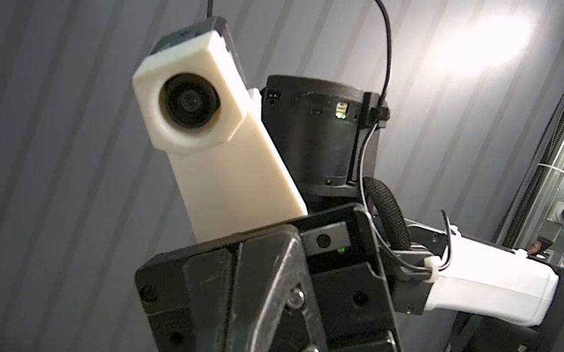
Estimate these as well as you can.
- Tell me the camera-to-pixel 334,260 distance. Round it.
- 18 centimeters
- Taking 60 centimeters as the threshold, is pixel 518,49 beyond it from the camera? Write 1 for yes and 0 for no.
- 1
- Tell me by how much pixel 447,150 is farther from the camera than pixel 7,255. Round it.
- 16 centimeters
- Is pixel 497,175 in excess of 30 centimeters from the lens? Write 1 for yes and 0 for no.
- 1
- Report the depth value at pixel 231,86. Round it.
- 15 centimeters
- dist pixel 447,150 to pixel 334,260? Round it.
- 63 centimeters
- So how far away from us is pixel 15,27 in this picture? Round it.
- 59 centimeters
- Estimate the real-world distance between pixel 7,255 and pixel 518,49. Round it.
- 88 centimeters
